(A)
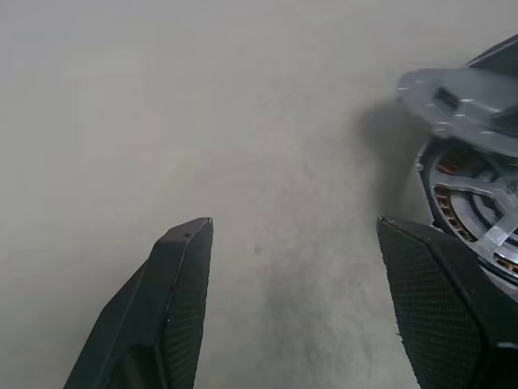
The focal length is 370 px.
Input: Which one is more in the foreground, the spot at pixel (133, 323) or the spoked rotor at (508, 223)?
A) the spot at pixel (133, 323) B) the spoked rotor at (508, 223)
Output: A
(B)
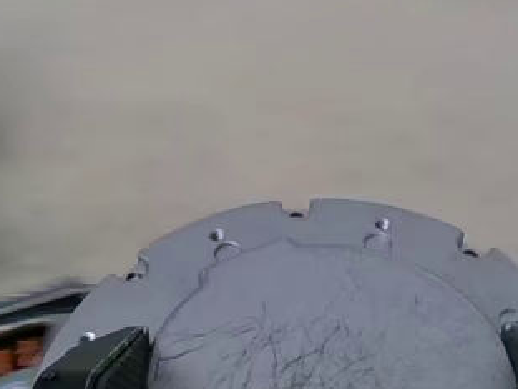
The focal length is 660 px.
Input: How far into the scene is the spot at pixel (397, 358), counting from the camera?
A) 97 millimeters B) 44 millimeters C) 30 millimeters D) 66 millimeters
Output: A
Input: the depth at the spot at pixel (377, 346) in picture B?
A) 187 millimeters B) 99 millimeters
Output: B
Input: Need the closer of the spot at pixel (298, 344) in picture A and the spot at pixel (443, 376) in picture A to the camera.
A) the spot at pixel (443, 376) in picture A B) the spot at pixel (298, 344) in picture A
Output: A
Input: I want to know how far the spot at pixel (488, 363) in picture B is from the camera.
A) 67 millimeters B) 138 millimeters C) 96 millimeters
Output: C
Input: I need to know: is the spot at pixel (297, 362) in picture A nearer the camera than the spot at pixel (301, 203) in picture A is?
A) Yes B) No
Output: A
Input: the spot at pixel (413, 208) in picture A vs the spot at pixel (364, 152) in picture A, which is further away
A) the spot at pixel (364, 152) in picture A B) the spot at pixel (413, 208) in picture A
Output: A
